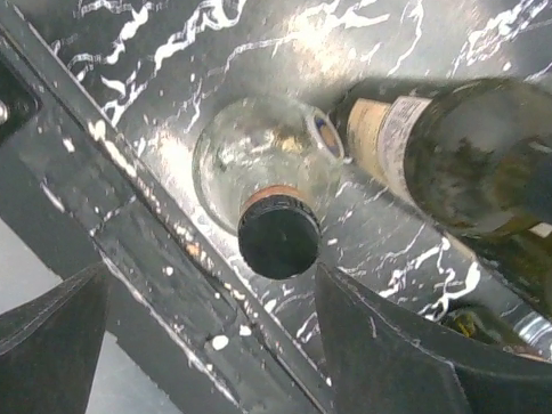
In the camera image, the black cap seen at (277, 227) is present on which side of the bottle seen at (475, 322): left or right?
Left
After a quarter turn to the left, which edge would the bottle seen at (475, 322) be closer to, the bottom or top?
Top
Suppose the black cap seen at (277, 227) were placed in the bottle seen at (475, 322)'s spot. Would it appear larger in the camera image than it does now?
No
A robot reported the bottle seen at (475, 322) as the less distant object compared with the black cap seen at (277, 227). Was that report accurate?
No
